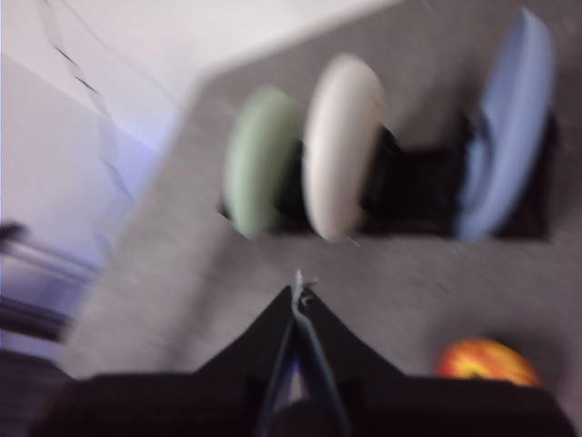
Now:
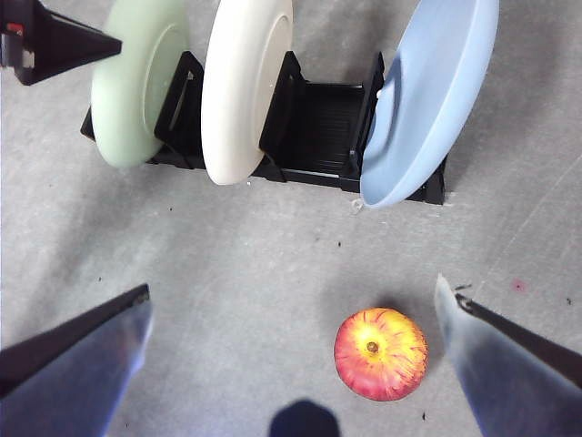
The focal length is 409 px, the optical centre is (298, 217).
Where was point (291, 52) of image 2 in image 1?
[381, 125]
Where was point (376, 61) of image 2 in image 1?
[460, 120]
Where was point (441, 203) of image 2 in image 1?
[543, 238]
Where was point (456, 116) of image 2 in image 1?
[517, 140]
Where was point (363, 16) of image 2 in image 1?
[450, 91]
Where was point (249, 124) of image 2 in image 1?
[345, 182]
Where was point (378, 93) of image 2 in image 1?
[465, 146]
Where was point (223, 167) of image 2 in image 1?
[325, 218]
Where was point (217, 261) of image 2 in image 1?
hidden
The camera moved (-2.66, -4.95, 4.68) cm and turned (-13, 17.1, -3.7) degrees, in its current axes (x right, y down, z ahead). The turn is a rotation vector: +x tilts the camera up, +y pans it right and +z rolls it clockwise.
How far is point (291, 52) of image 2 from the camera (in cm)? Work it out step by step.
Match in image 1: (381, 125)
Lens distortion: small
Without the rotation = (381, 125) rotated by (13, -17.1, 3.7) degrees = (268, 25)
Parallax in y = 25 - 52 = -27 px
Pixels from centre = 25 - 217 = -192 px
Depth = (focal length * move down - pixels from centre * move ahead) / parallax = (409 * (-4.95) - (-192) * 4.68) / (-27) = (-2024.55 - (-898.56)) / (-27) = -1125.99 / (-27) = 41.7 cm
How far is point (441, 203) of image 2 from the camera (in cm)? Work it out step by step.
Match in image 1: (543, 238)
Lens distortion: small
Without the rotation = (543, 238) rotated by (13, -17.1, 3.7) degrees = (401, 157)
Parallax in y = 157 - 203 = -46 px
Pixels from centre = 157 - 217 = -60 px
Depth = (focal length * move down - pixels from centre * move ahead) / parallax = (409 * (-4.95) - (-60) * 4.68) / (-46) = (-2024.55 - (-280.8)) / (-46) = -1743.75 / (-46) = 37.9 cm
